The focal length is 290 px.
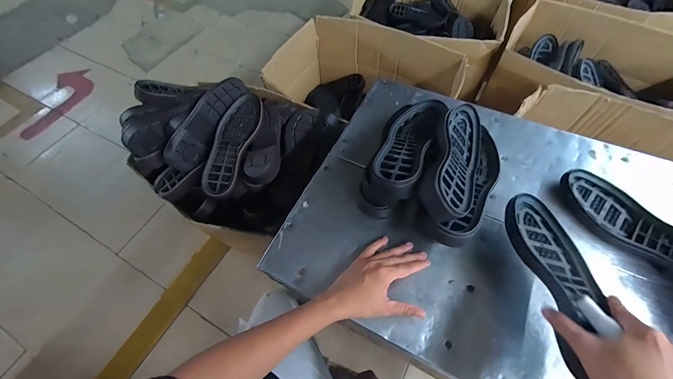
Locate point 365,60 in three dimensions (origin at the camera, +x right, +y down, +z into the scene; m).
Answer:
(0.123, -0.536, 1.198)

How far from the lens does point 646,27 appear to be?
3.308ft

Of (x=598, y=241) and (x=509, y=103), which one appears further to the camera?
(x=509, y=103)

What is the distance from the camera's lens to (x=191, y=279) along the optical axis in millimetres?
1129

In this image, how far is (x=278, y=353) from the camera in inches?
14.23

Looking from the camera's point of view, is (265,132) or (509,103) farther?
(509,103)

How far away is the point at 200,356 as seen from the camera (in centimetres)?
34.0

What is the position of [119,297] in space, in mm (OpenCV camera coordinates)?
(-916, 454, 1210)

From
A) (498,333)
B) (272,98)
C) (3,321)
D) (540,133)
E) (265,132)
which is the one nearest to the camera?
(498,333)

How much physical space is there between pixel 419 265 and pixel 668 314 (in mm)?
356

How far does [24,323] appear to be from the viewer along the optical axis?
40.94 inches

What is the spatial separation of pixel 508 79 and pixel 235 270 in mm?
1259

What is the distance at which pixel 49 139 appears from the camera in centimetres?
147.7

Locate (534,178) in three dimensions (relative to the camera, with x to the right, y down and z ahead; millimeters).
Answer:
(360, -20, 521)

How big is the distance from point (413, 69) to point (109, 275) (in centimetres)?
150.1

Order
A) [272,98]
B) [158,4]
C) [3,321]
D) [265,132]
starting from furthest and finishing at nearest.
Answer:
[158,4] > [3,321] > [272,98] > [265,132]

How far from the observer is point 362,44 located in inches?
45.34

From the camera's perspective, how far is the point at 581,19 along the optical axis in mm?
1067

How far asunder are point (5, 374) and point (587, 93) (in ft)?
6.892

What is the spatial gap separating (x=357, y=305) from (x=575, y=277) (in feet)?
0.949

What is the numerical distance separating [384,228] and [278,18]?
1740mm

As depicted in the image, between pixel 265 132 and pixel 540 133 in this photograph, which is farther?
pixel 265 132

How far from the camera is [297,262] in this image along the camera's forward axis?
17.86 inches
